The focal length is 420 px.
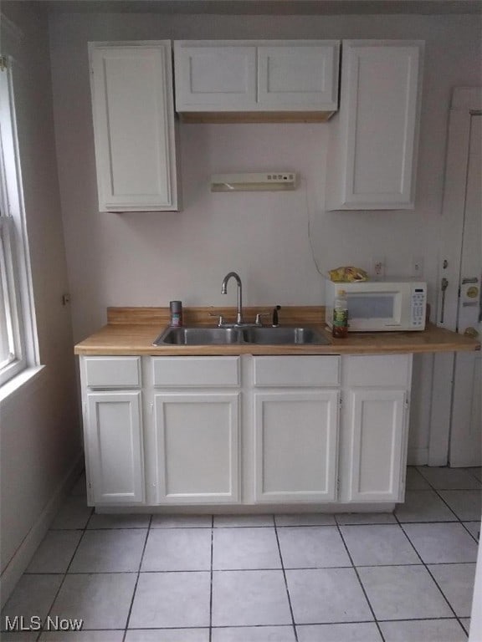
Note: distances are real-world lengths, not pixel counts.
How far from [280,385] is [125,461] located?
84cm

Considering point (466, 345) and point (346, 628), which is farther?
point (466, 345)

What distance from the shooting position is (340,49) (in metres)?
2.02

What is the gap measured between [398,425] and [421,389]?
686 millimetres

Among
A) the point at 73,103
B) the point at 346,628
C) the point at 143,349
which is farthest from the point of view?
the point at 73,103

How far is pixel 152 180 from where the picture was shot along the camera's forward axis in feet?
6.91

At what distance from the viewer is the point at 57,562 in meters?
1.84

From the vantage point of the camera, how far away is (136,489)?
2.05 m

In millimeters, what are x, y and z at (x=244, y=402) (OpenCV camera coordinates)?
(18, 388, 2002)

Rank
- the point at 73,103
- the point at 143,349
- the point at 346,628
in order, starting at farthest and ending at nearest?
the point at 73,103
the point at 143,349
the point at 346,628

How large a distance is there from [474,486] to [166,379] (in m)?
1.88

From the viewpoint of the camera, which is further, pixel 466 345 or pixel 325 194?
pixel 325 194

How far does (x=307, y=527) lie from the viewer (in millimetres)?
2076

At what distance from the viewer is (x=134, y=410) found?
6.54 feet

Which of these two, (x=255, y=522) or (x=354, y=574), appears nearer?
(x=354, y=574)

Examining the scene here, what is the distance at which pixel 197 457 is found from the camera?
2.03 m

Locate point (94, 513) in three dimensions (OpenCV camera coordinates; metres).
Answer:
(-0.75, 0.99, 2.16)

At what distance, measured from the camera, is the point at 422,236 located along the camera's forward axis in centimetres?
246

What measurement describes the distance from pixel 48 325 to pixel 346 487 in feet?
5.62

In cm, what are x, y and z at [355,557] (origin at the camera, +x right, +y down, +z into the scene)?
(51, 105, 187)

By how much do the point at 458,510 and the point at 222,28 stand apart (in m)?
2.85

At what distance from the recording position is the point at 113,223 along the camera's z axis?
7.97 feet

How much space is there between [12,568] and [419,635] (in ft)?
5.17
